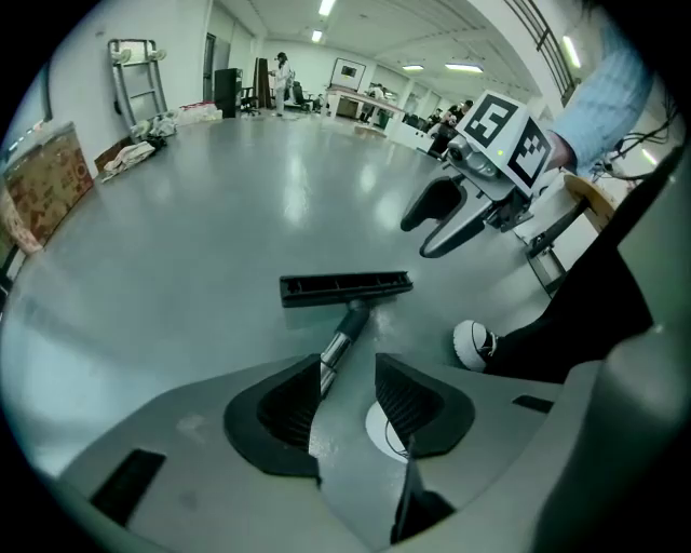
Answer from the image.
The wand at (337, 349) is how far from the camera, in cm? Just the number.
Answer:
24.4
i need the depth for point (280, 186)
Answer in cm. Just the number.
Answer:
50.5
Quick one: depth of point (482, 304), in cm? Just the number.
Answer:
44.5
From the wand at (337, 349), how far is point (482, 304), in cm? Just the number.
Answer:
49.9
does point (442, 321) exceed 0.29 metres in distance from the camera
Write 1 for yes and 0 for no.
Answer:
1
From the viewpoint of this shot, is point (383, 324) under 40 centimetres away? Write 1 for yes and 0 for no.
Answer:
1
